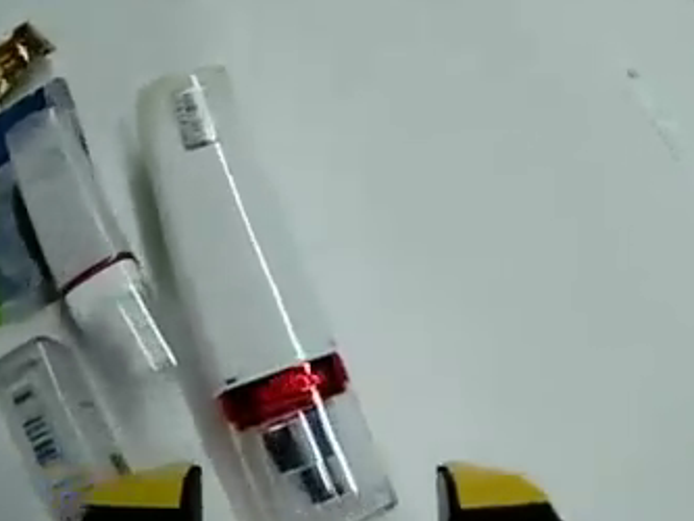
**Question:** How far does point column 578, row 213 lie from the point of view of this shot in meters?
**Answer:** 0.204 metres.

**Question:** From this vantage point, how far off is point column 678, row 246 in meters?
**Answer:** 0.214 metres.

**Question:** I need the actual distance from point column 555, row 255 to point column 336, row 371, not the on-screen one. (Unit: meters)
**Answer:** 0.129 metres.

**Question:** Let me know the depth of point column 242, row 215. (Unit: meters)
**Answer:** 0.127 metres.

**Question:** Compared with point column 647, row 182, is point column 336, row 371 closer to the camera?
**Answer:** Yep.

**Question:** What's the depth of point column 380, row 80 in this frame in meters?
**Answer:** 0.213 metres.

